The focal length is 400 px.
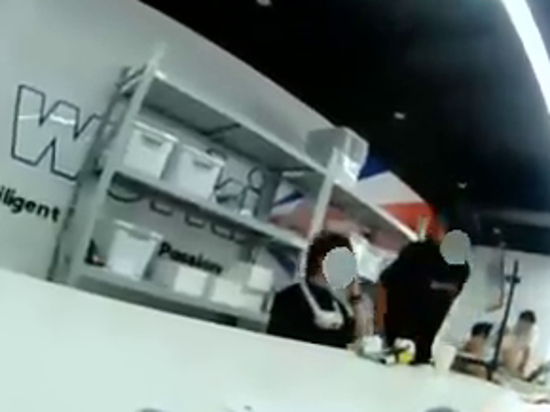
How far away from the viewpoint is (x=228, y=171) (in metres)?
3.193

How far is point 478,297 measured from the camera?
556.6cm

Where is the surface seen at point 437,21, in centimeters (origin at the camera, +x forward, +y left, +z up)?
(240.8, -113.3, 127.9)

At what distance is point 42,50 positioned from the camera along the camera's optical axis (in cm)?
216.3

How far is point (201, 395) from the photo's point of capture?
43.1cm

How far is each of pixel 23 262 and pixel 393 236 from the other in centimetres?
358.9

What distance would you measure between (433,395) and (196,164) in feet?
5.805

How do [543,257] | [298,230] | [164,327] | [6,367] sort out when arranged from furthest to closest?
[543,257] > [298,230] > [164,327] > [6,367]

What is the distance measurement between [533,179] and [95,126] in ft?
14.838

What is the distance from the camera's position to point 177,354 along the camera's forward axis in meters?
0.605

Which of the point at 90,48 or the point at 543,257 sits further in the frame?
the point at 543,257

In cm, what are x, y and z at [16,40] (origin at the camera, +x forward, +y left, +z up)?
(203.6, 160.4, 112.3)

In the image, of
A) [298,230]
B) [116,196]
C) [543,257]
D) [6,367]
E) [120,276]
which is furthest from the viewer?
[543,257]

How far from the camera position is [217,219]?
311.3 centimetres

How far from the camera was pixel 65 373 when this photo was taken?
1.111 feet

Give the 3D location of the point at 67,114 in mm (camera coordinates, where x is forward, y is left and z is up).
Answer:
(2321, 1323, 626)

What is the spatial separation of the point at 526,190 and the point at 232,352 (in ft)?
15.979

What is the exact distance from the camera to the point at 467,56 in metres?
2.627

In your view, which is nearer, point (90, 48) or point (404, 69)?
point (90, 48)

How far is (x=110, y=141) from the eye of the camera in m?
2.260

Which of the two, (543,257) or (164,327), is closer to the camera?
(164,327)

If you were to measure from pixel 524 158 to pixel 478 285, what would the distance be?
2.674 meters

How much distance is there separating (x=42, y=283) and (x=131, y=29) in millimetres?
2370
